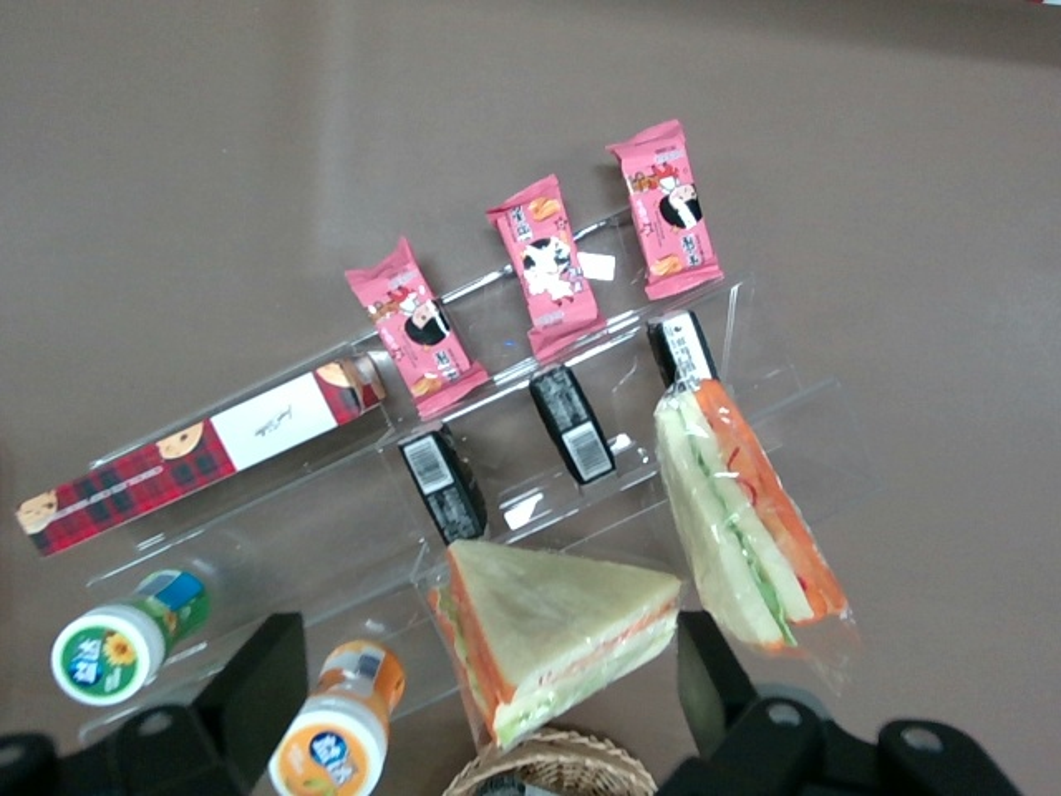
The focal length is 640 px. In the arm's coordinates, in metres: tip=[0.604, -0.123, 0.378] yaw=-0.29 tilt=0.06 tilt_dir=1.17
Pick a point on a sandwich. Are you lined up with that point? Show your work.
Sandwich: at (746, 516)
Where the gripper would land: (526, 431)
Offset right in the picture ~ 0.117 m
Offset up in the picture ~ -0.021 m
Picture right, in the arm's axes = (cos(yaw), sin(yaw)) = (cos(-0.29), sin(-0.29)) = (0.958, -0.286)
Picture up, in the arm's axes = (-sin(yaw), cos(yaw)) = (0.286, 0.958)
Move = offset right * picture right + offset up * picture up = 0.117 * (0.958, -0.286) + (-0.021) * (0.286, 0.958) = (0.106, -0.054) m
New position = tip + move = (0.604, -0.123) + (0.106, -0.054) = (0.710, -0.177) m
Length of the move = sqrt(0.106**2 + (-0.054)**2) = 0.119 m
Lined up (within 0.02 m)? 0.119 >= 0.02, so no
